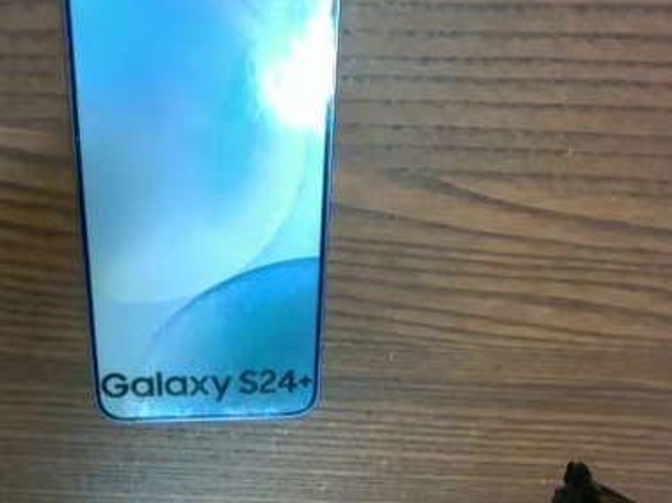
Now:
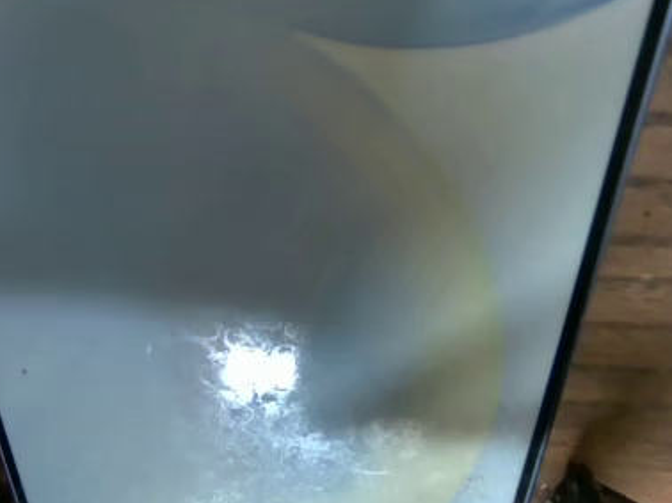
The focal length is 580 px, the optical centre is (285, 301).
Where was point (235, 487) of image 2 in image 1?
[172, 211]
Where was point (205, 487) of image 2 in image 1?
[157, 213]
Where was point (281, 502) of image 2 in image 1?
[197, 219]
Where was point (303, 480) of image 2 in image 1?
[207, 203]
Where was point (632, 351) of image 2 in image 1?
[347, 114]
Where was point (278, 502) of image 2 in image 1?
[195, 219]
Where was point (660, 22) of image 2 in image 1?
out of view
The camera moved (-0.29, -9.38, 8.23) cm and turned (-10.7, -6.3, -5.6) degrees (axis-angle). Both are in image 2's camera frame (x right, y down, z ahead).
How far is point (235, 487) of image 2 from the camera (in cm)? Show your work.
Match in image 1: (172, 211)
Lens distortion: small
With the camera's turn undone = (172, 211) rotated by (10.7, 6.3, 5.6) degrees = (248, 90)
Shift in y = 90 - 487 = -397 px
Pixels from centre = 90 - 301 = -211 px
Depth = (focal length * move down - pixels from centre * move ahead) / shift = (580 * (-9.38) - (-211) * 8.23) / (-397) = (-5440.4 - (-1736.53)) / (-397) = -3703.87 / (-397) = 9.3 cm
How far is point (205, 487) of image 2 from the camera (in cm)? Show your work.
Match in image 1: (157, 213)
Lens distortion: small
With the camera's turn undone = (157, 213) rotated by (10.7, 6.3, 5.6) degrees = (233, 91)
Shift in y = 91 - 487 = -396 px
Pixels from centre = 91 - 301 = -210 px
Depth = (focal length * move down - pixels from centre * move ahead) / shift = (580 * (-9.38) - (-210) * 8.23) / (-396) = (-5440.4 - (-1728.3)) / (-396) = -3712.1 / (-396) = 9.4 cm
